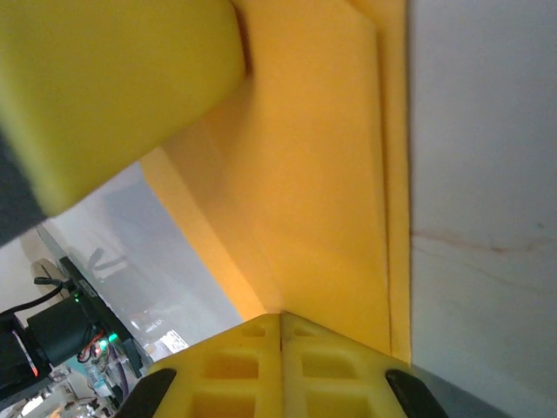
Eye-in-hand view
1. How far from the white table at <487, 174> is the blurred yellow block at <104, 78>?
2.0 in
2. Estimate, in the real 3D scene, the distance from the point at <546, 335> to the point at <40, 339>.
17.0 in
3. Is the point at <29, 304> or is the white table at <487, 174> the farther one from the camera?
the point at <29, 304>
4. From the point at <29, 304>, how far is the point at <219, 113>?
16.9 in
